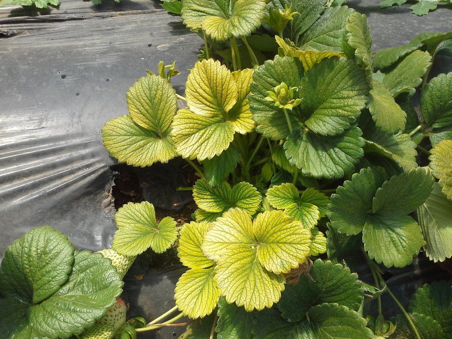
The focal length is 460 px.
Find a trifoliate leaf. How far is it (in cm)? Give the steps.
Pixel: (255, 255)
Edges: (218, 284), (299, 222)
Apparent size = √((299 - 218)² + (284 - 222)²) = 102 px
True size ≈ 7.7 cm
Depth = focal length × true size / apparent size = 460 × 7.7 / 102 = 34.7 cm
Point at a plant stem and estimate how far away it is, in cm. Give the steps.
Pixel: (162, 324)
Edges: (136, 331), (183, 316)
Apparent size = √((183 - 136)² + (331 - 316)²) = 49 px
True size ≈ 4.1 cm
Depth = focal length × true size / apparent size = 460 × 4.1 / 49 = 38.5 cm
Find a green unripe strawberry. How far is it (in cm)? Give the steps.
Pixel: (118, 260)
Edges: (101, 250), (129, 268)
Apparent size = √((129 - 101)² + (268 - 250)²) = 33 px
True size ≈ 2.8 cm
Depth = focal length × true size / apparent size = 460 × 2.8 / 33 = 39.0 cm
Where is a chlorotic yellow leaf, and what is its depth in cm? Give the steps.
Pixel: (304, 54)
Edges: (279, 48), (342, 55)
Apparent size = √((342 - 279)² + (55 - 48)²) = 63 px
True size ≈ 5.3 cm
Depth = focal length × true size / apparent size = 460 × 5.3 / 63 = 38.7 cm
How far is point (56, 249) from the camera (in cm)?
37.4
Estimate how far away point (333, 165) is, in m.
0.38
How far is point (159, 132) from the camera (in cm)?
42.4
